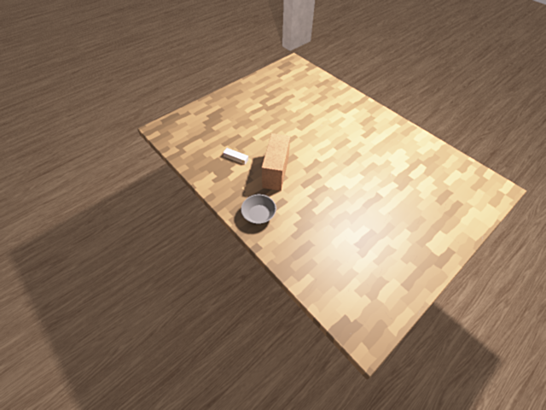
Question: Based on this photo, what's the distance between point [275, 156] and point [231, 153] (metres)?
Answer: Roughly 0.163 m

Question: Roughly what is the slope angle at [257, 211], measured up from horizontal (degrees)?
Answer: Roughly 0 degrees

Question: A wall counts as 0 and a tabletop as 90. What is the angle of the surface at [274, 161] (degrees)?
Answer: Roughly 90 degrees

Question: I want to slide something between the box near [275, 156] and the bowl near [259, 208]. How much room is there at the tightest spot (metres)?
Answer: Roughly 0.044 m

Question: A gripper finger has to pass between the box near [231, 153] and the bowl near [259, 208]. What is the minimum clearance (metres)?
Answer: Roughly 0.138 m

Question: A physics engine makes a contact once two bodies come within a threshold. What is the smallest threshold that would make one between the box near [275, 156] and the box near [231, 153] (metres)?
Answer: Roughly 0.062 m

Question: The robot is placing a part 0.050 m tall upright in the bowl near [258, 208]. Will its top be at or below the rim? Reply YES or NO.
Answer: NO

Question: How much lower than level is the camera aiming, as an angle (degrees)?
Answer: Roughly 55 degrees

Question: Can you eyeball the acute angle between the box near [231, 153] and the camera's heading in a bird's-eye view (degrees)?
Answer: Roughly 65 degrees

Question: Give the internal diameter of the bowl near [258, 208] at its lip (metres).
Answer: Roughly 0.085 m

